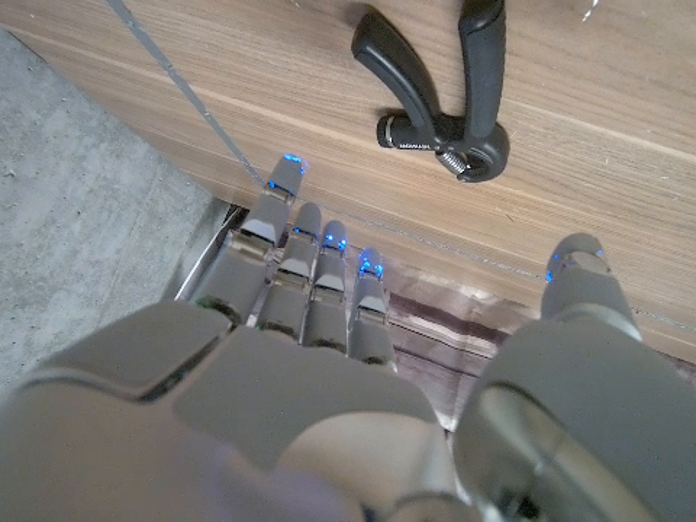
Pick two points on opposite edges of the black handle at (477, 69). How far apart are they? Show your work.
Actual size: about 2.0 cm
Edges: (464, 69), (503, 69)
Size in pixels = 503 - 464 = 39 px
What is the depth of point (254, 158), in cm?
47.0
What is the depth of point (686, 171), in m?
0.214
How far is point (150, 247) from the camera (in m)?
0.685
